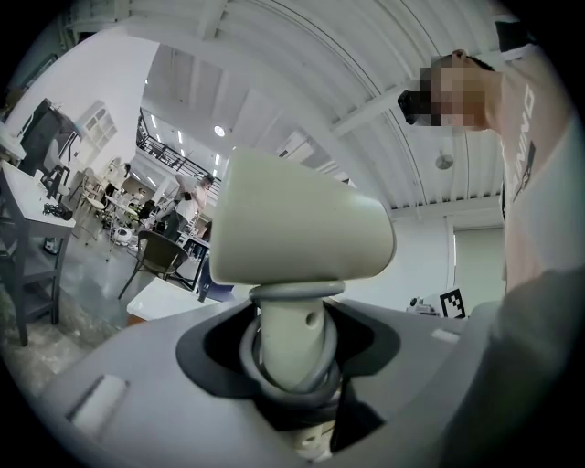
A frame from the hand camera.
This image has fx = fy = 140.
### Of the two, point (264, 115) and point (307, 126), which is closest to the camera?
point (307, 126)

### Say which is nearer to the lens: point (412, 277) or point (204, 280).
point (204, 280)

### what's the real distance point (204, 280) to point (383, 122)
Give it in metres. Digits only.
2.55

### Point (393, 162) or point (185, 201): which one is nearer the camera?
point (393, 162)

